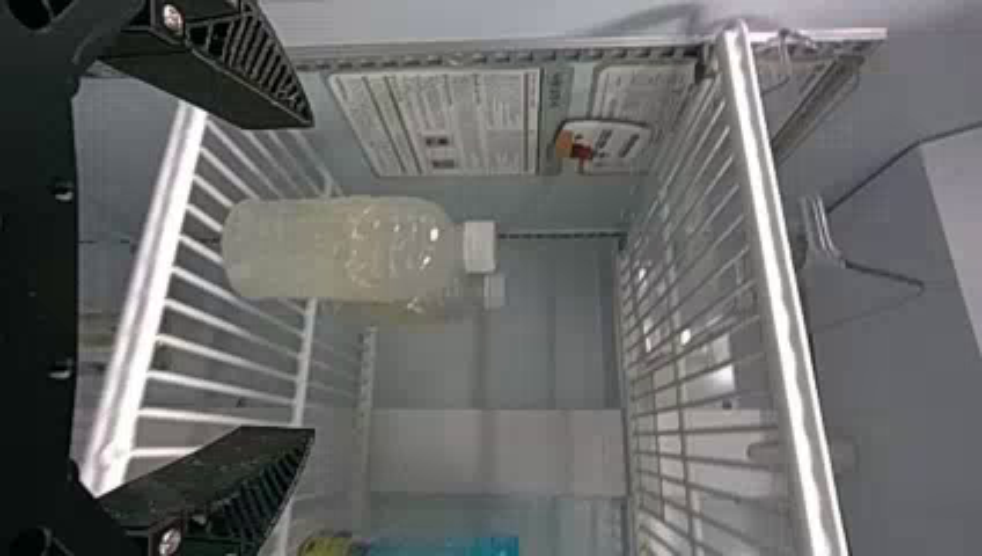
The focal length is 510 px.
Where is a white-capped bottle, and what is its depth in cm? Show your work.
Position in the image: (376, 249)
Edge pixels: (223, 250), (494, 250)
Span in pixels = 494 - 223 = 271 px
Real span ≈ 15.4 cm
Distance from the camera = focal length * real span / span in pixels = 510 * 15.4 / 271 = 29.0 cm
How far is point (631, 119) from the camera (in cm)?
36.7
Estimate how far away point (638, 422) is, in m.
0.487
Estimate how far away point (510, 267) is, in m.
0.586
